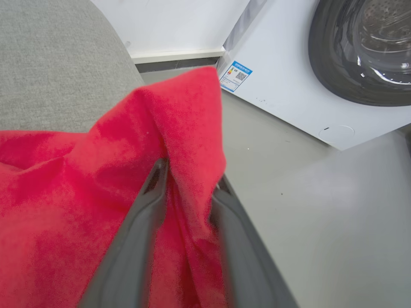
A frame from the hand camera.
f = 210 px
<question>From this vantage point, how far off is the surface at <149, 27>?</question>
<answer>20.5 in</answer>
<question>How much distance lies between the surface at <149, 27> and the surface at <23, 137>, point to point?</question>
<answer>20.0 in</answer>
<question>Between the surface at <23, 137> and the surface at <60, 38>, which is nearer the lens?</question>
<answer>the surface at <23, 137></answer>
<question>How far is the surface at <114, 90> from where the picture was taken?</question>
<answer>7.3 in</answer>
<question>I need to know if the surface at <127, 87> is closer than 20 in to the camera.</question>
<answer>yes</answer>
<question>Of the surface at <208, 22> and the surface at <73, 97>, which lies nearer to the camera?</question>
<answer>the surface at <73, 97></answer>
